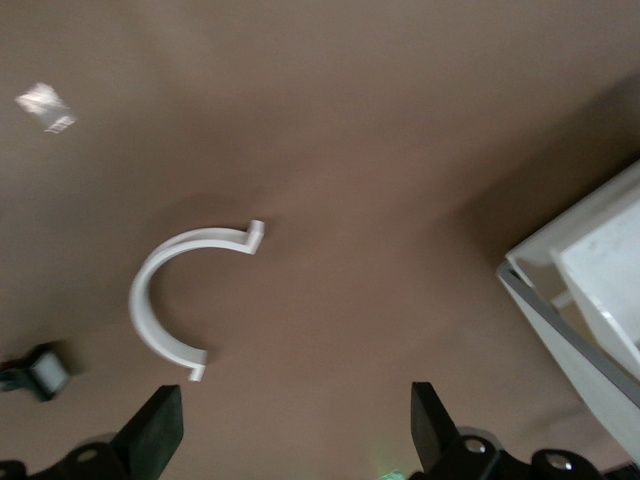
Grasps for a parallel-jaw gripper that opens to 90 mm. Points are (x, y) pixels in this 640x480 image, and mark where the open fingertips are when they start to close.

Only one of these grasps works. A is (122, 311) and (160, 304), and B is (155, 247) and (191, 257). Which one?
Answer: A

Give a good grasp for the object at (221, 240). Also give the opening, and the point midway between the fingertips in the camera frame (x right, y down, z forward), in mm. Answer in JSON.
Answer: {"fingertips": [[126, 271], [161, 281]], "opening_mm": 34, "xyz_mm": [-176, 32, 379]}

